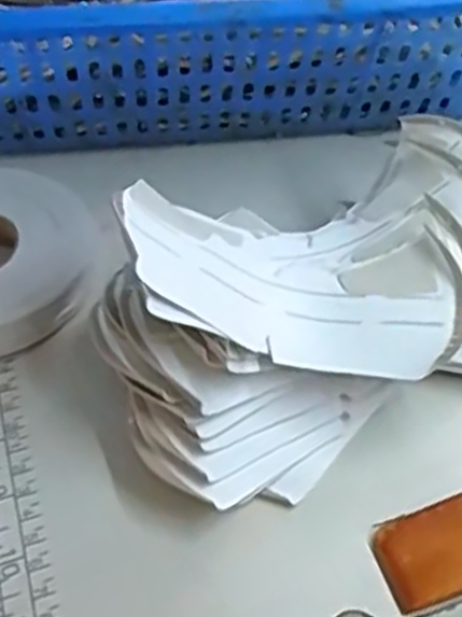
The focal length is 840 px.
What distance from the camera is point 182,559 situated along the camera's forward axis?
0.322m

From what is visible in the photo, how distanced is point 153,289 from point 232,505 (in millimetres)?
88

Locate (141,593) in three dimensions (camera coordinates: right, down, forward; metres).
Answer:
(-0.032, 0.100, 0.314)

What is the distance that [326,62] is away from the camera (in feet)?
1.369

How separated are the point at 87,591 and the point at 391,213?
194mm

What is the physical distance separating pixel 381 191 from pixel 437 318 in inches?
2.91

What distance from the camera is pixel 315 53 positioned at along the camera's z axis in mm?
407

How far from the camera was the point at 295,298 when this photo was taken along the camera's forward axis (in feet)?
1.153

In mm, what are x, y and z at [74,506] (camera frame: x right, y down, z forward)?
(-60, 74, 333)

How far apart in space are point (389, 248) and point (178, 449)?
0.394ft

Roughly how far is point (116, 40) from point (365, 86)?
0.450 feet

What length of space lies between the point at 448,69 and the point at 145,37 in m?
0.162

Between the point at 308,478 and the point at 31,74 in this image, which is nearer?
the point at 308,478

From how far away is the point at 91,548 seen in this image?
32.3cm

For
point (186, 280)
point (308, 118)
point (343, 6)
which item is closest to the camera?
point (186, 280)

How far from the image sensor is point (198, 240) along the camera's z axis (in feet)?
1.119

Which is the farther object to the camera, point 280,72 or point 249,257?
point 280,72

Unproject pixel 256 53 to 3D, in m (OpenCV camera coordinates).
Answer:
(0.013, -0.126, 0.403)

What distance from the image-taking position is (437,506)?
1.081ft

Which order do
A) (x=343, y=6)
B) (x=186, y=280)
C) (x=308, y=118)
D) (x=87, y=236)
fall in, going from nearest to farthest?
(x=186, y=280) < (x=343, y=6) < (x=87, y=236) < (x=308, y=118)

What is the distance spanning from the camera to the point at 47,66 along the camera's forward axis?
397mm

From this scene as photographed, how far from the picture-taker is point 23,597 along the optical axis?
0.313m
